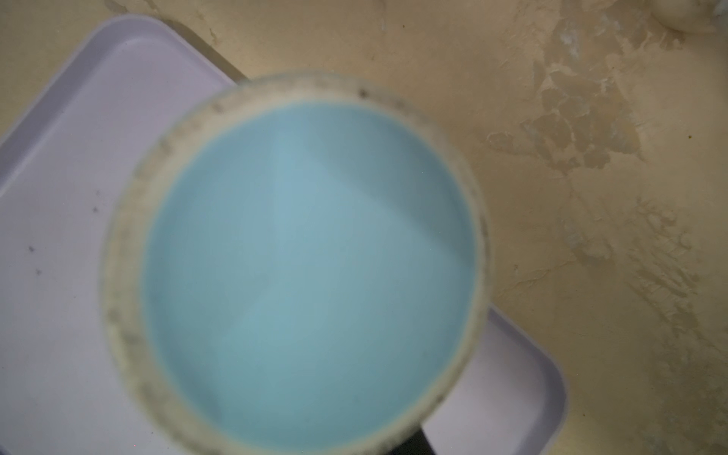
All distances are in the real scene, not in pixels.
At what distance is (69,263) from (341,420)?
210mm

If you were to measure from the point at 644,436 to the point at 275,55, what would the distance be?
365mm

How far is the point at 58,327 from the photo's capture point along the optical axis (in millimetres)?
164

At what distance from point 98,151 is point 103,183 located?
2.0cm

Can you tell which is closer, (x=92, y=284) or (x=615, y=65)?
(x=92, y=284)

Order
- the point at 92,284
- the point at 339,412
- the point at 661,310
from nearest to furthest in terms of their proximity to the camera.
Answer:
the point at 339,412
the point at 92,284
the point at 661,310

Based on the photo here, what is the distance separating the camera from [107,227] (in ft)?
0.549

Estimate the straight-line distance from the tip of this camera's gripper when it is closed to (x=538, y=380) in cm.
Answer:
15.7

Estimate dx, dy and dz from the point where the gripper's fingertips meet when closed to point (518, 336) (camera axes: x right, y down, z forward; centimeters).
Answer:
(10.8, 2.1, 7.8)

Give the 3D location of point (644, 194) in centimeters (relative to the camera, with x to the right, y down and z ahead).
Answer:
(21.0, -2.1, 18.9)

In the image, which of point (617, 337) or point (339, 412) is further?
point (617, 337)

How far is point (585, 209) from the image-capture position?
0.611 ft

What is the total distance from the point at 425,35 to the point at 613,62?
0.143 metres

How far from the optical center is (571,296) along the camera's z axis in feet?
0.603

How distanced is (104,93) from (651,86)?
38.9 centimetres

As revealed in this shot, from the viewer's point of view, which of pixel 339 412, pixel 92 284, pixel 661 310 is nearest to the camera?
pixel 339 412

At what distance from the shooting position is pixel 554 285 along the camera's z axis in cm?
18.3

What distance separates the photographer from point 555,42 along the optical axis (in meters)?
0.189

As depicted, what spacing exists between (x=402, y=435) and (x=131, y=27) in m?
0.253

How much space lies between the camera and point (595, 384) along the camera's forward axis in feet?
0.599

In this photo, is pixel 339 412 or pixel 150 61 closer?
pixel 339 412

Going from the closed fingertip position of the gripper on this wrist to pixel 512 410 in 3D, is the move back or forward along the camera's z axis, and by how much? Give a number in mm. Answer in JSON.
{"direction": "forward", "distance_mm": 81}

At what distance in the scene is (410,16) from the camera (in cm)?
18.5

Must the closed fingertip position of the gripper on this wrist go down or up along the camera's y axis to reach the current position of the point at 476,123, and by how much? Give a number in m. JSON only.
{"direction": "up", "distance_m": 0.118}

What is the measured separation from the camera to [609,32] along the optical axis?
7.53 inches

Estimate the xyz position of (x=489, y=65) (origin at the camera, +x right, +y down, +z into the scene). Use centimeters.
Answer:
(9.4, -10.8, 18.6)

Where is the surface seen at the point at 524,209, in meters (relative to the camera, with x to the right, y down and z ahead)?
(0.118, -0.010, 0.184)
